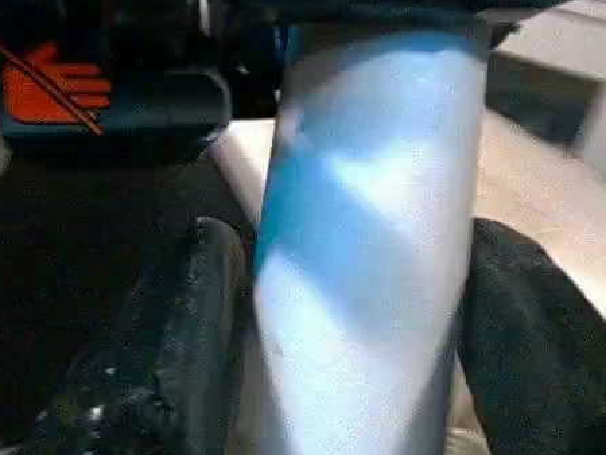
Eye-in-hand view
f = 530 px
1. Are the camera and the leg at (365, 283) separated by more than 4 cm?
yes
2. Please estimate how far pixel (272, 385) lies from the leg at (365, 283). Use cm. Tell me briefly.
The direct distance between pixel (272, 385) and the leg at (365, 283) works out to 2.2 cm.
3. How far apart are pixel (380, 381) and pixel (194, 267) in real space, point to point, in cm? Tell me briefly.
Going straight from pixel (380, 381) to pixel (194, 267) covers 3.3 cm.
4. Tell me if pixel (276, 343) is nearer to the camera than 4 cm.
no
